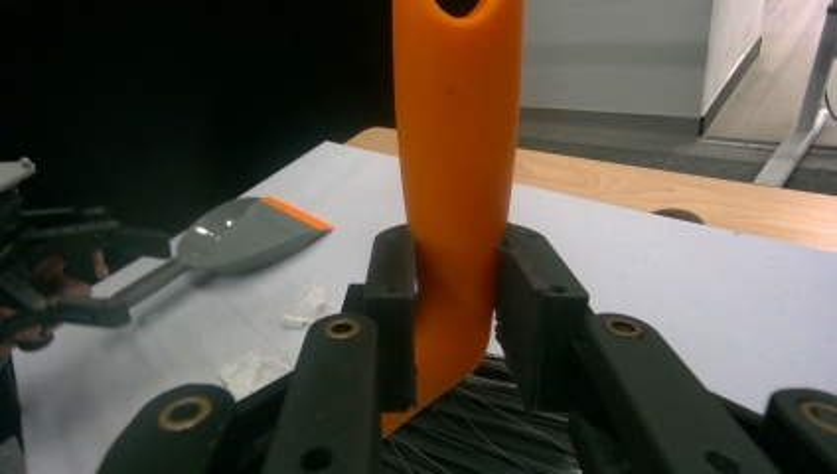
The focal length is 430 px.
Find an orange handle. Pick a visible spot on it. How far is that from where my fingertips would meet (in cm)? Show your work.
Where the fingertips would meet: at (451, 261), depth ≈ 11.2 cm
Orange handle: at (456, 54), depth ≈ 7.7 cm
Forward = object depth - fingertip depth = 7.7 - 11.2 = -3.5 cm
Right of the fingertips ≈ -0.2 cm
Down from the fingertips ≈ -3.9 cm
Straight-line distance = sqrt(forward^2 + right^2 + down^2) = sqrt((-3.5)^2 + (-0.2)^2 + (-3.9)^2) = 5.2 cm
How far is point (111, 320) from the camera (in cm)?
31.8
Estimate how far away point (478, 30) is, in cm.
7.5
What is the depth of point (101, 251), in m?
0.343
